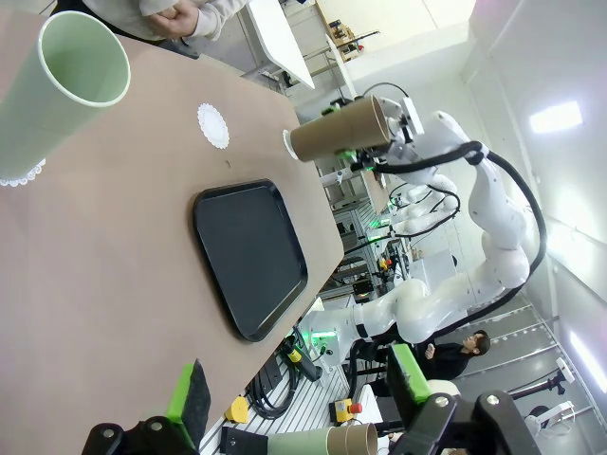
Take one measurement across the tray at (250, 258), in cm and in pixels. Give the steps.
Real size ≈ 26.5 cm
Opposite edges: (227, 186), (277, 320)
Size in pixels = √((277 − 227)² + (320 − 186)²) = 143 px
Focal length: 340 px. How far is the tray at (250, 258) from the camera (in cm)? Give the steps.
Distance = focal length × real size ÷ size in pixels = 340 × 26.5 ÷ 143 = 63.0 cm
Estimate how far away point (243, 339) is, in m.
0.530
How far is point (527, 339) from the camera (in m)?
3.217
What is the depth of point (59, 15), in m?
0.159
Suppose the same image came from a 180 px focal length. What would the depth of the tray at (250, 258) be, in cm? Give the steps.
Distance = focal length × real size ÷ size in pixels = 180 × 26.5 ÷ 143 = 33.4 cm
